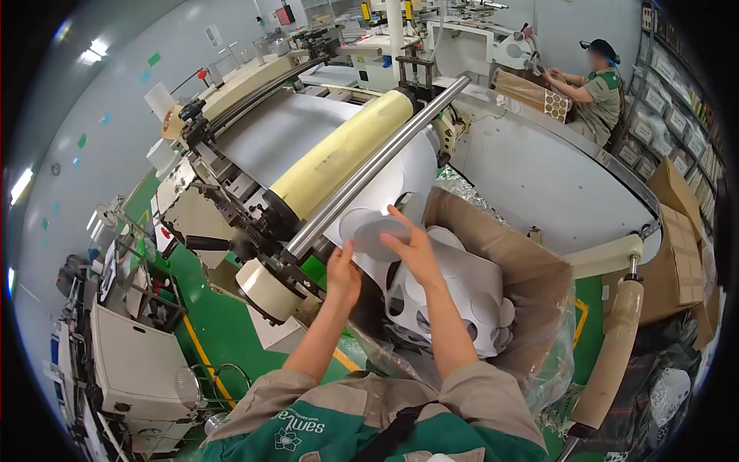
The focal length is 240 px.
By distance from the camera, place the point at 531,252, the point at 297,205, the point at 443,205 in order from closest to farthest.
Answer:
the point at 297,205
the point at 531,252
the point at 443,205

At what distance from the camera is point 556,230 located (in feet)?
2.231

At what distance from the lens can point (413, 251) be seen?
36.8 centimetres

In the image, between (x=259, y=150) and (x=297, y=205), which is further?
(x=259, y=150)

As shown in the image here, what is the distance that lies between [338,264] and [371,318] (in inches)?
18.01

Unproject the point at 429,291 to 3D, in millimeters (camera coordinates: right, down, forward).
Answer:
(94, 95, 367)

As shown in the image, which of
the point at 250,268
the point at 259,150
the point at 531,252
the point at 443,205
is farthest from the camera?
the point at 443,205

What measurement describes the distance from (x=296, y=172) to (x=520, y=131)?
0.586m

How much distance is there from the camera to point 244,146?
0.572m

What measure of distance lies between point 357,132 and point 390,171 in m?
0.106

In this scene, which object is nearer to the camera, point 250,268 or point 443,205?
point 250,268

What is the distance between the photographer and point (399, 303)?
0.630 meters

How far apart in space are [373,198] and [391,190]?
45 mm

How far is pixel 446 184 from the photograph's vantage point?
1442 mm

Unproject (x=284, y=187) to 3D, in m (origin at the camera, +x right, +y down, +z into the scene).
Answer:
(-0.150, -0.078, 0.388)

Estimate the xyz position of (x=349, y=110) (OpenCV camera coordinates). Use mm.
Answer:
(-63, -363, 636)

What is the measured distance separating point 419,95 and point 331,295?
499 mm

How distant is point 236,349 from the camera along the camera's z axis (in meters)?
1.968

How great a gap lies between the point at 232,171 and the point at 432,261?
0.626 meters

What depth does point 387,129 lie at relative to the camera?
445mm

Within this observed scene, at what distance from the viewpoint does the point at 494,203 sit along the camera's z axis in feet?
2.581

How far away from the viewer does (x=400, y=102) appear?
466 mm
